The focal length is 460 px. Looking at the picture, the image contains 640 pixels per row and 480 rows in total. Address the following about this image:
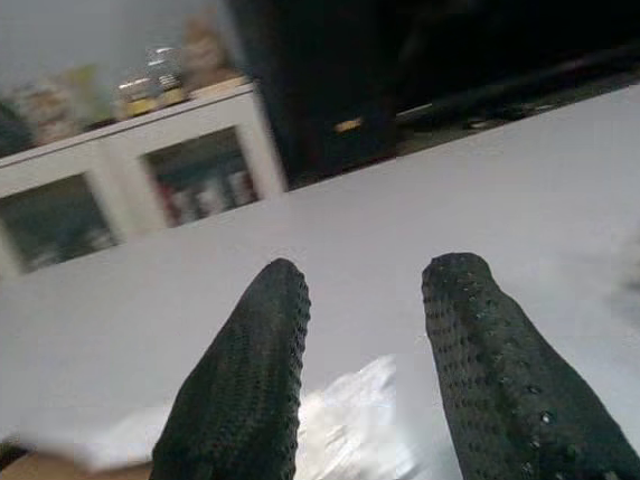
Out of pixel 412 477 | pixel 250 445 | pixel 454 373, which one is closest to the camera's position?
pixel 250 445

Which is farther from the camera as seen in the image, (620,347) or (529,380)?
(620,347)

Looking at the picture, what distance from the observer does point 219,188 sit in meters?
1.11

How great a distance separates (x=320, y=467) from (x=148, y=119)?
0.94 metres

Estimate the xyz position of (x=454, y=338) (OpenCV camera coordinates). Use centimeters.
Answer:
(2.4, 1.7, 7.8)

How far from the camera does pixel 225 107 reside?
1.00 m

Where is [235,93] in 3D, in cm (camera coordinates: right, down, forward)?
(-18.6, -32.3, 99.8)

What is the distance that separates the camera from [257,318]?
0.07 meters

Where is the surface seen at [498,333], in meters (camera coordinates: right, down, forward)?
(0.027, 0.014, 0.066)

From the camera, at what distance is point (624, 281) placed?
26.1 centimetres

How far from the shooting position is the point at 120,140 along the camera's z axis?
972 mm

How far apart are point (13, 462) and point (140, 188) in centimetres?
85.8

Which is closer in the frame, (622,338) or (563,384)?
(563,384)

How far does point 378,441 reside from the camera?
195mm

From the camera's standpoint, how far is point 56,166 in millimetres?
961

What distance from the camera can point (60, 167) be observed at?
96.3cm

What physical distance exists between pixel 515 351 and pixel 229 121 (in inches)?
39.91

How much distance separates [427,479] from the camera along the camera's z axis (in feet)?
0.58

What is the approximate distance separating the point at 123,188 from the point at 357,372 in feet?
2.97

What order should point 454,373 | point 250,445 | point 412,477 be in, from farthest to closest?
point 412,477 → point 454,373 → point 250,445

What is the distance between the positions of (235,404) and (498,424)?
36 millimetres

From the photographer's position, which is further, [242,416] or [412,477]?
[412,477]

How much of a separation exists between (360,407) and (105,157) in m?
0.94
